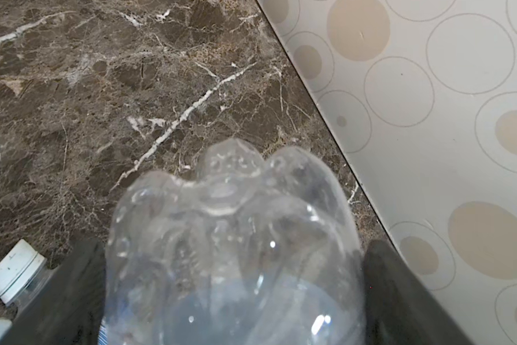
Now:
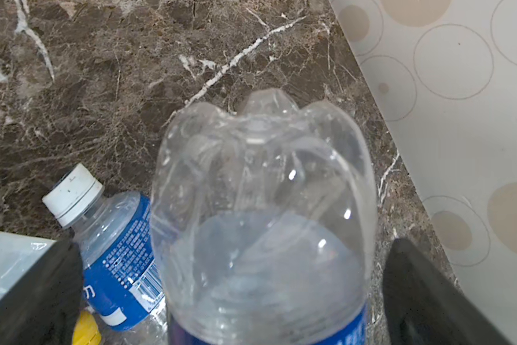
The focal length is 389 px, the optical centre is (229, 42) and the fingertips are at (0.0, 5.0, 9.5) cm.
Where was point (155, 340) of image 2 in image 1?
out of view
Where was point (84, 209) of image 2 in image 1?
[25, 284]
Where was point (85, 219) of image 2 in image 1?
[27, 293]
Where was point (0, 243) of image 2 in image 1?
out of view
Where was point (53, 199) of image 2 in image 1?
out of view
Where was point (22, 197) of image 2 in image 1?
out of view
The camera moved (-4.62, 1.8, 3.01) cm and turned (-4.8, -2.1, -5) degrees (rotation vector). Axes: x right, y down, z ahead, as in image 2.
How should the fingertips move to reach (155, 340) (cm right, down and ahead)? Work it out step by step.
Same point in image 1: out of view, so can't triangulate
Depth by eye ≈ 26.6 cm
Right of the camera ≈ -5.1 cm
Down from the camera ≈ 19.1 cm
From the fingertips = (right, down, depth) - fingertips = (-5.1, 19.1, 26.6) - (0.0, 5.0, 9.5) = (-5.1, 14.1, 17.1) cm
Between the fingers? no
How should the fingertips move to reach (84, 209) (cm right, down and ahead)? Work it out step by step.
Same point in image 1: (25, 284)
Lens distortion: small
Corrected for the turn = (25, 284) rotated by (4.8, 2.1, 5) degrees = (34, 220)
Shift in x = 34 - 84 = -50 px
Pixels from centre = 34 - 229 = -195 px
Depth = (focal length · move right - pixels from centre · move ahead) / shift = (389 · (-4.62) - (-195) · 3.01) / (-50) = (-1797.18 - (-586.95)) / (-50) = -1210.23 / (-50) = 24.2 cm
Right of the camera ≈ -9.1 cm
Down from the camera ≈ 9.7 cm
From the fingertips = (right, down, depth) - fingertips = (-9.1, 9.7, 24.2) - (0.0, 5.0, 9.5) = (-9.1, 4.7, 14.7) cm
Between the fingers? no
